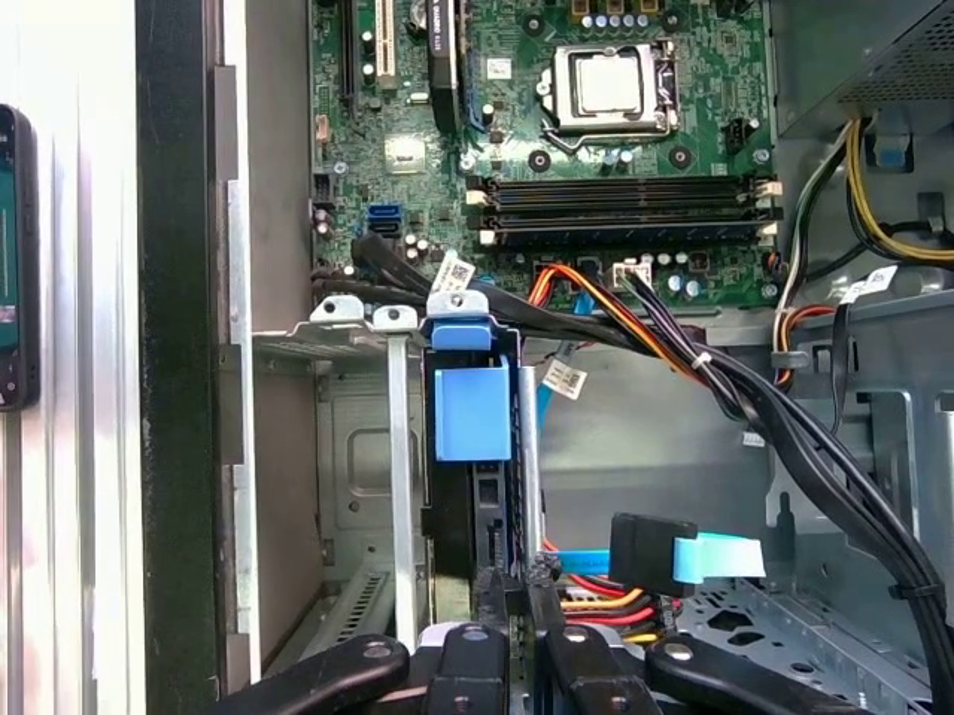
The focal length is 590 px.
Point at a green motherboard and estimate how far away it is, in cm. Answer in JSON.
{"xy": [382, 152], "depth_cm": 31.1}
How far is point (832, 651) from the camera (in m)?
0.22
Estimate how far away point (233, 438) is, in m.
0.15
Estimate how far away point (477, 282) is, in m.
0.24
